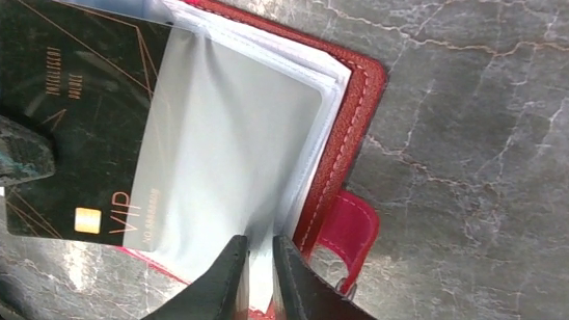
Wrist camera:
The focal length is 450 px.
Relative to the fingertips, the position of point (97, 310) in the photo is lower.
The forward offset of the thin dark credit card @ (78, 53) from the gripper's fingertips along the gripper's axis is 3.3 cm.
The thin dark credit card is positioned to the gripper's left.
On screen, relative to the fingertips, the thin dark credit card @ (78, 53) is higher.
